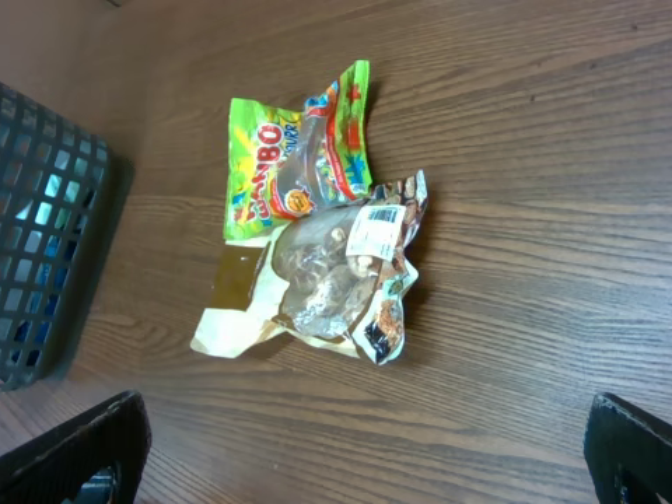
> Is the point at (38,32) in front of the point at (184,401), as seen from the camera? (Y/N)
N
> Which of these two is further from the camera: the point at (559,300), the point at (335,46)?
The point at (335,46)
> What's the distance to the point at (310,157) from the camera position?
0.411 meters
> For this photo, is the point at (627,191) or the point at (115,391) closer to the camera?
The point at (627,191)
> How much distance lies between the point at (335,46) and the point at (559,300), point to point?
0.352 meters
> Not the pixel distance, the real one: how far is the point at (115,391) from the point at (38,32)?
0.792 meters
